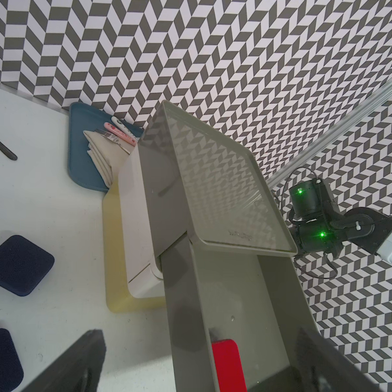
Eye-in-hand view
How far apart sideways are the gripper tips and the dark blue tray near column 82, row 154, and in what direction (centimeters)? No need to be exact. 20 cm left
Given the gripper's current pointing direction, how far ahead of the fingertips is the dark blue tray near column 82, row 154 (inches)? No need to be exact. 14 in
